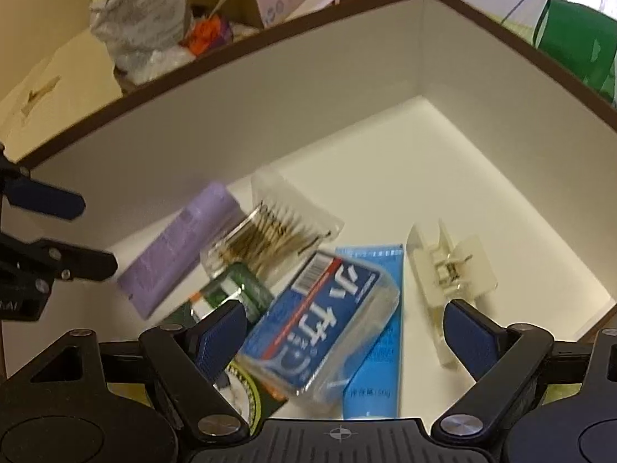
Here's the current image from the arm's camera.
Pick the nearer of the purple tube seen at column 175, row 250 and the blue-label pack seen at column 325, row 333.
The blue-label pack.
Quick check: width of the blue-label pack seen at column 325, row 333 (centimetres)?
6.0 cm.
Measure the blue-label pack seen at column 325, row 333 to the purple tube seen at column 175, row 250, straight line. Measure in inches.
5.4 in.
